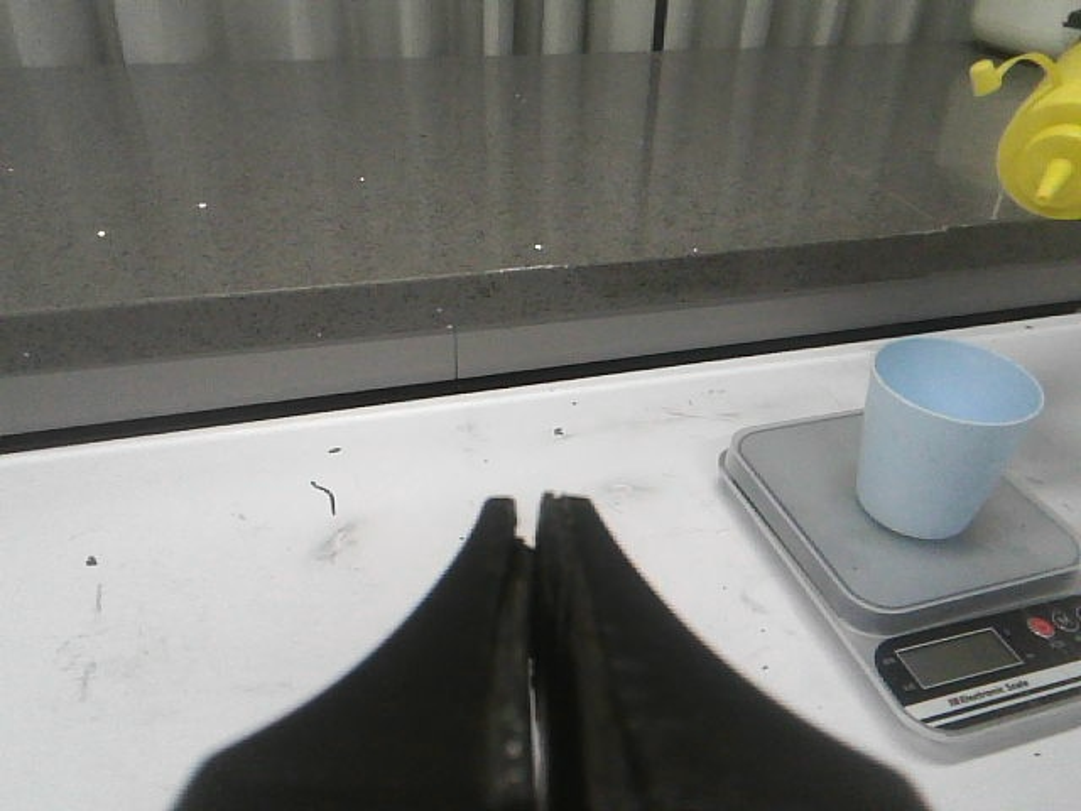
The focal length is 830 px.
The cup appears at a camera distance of 37.3 centimetres.
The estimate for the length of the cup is 10.1 centimetres.
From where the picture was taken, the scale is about 41.7 centimetres away.
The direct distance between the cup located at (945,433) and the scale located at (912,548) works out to 7.5 centimetres.
